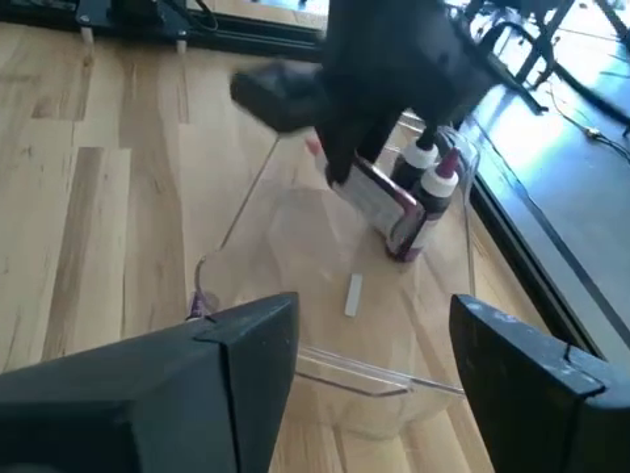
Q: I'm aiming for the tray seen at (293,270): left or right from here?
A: left
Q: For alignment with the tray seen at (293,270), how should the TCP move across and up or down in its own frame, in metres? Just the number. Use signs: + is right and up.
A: [-0.051, -0.098]
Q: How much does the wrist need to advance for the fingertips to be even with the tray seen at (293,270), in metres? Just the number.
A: 0.237
